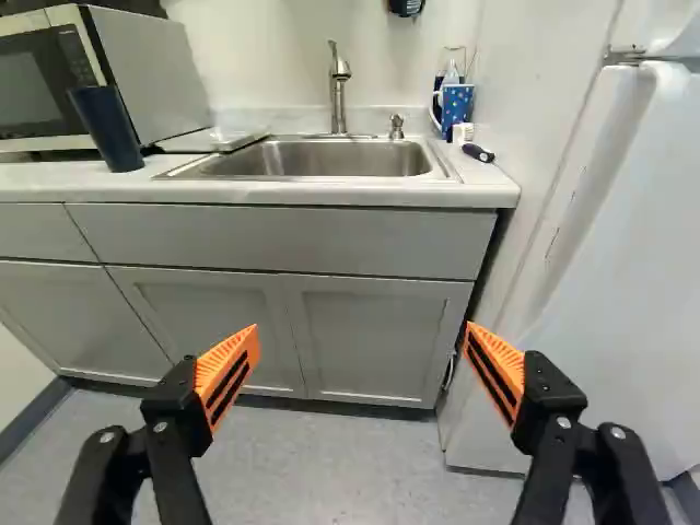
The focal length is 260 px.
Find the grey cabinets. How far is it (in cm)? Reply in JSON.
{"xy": [372, 334], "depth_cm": 68.1}
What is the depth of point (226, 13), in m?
0.785
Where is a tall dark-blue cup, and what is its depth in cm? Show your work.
Position in the image: (105, 128)
Edges: (91, 136), (128, 117)
Size in the image = √((128 - 91)² + (136 - 117)²) = 42 px
Physical size ≈ 8.2 cm
Depth = focal length × physical size / size in the image = 260 × 8.2 / 42 = 50.8 cm
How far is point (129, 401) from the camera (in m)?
0.971
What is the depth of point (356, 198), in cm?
48.2
